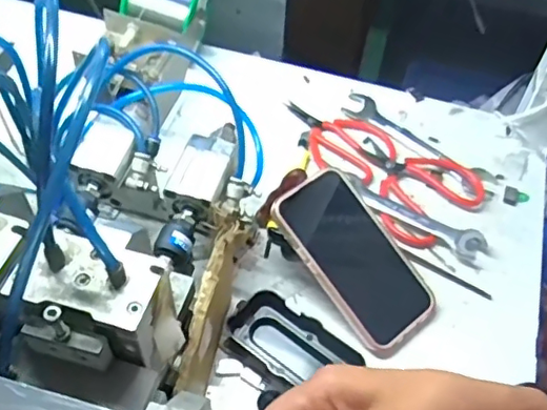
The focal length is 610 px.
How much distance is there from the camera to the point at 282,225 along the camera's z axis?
487 mm

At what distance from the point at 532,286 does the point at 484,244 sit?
0.06m

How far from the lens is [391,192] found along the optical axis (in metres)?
0.58

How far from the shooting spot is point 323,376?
0.992 feet

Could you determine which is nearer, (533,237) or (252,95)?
(533,237)

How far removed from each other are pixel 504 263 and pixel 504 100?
460mm

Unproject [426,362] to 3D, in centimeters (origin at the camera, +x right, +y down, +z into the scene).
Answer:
(12.6, 13.0, 48.2)

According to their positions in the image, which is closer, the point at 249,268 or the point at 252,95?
the point at 249,268

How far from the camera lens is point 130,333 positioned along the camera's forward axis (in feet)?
0.94

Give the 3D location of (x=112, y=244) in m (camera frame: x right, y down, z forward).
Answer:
(-0.082, 0.021, 0.313)

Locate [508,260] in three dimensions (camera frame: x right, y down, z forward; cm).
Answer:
(21.5, 5.2, 54.4)

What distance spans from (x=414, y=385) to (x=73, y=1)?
44.95 inches

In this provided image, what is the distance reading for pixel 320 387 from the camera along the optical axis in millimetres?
298

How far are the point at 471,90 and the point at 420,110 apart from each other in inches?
26.15

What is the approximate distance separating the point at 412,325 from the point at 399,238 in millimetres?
92

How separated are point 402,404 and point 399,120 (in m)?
0.43

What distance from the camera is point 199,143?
0.47m

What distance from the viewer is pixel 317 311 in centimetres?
51.0

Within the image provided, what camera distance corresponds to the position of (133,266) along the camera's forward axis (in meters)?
0.30

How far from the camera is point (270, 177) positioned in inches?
23.67
